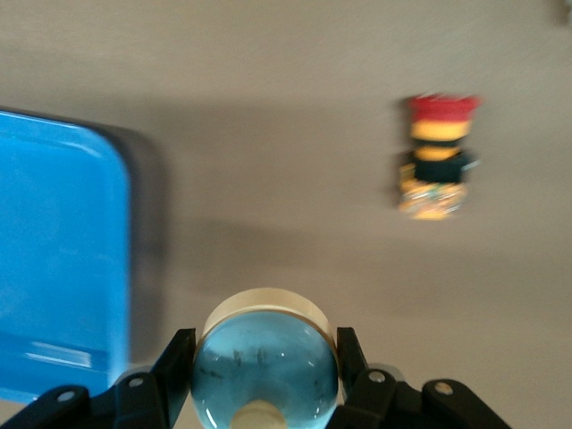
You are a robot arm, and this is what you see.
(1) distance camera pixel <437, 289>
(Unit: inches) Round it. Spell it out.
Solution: eleven inches
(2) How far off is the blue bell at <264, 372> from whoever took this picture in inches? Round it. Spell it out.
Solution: five inches
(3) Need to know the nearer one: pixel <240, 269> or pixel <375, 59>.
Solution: pixel <375, 59>
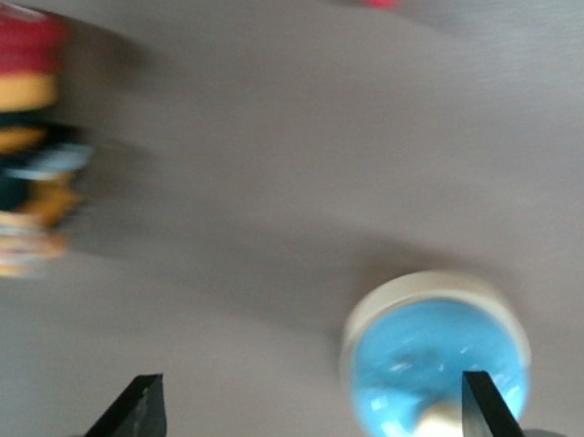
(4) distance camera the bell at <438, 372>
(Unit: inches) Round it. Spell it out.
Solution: six inches
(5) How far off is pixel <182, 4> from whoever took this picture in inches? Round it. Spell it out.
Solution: six inches
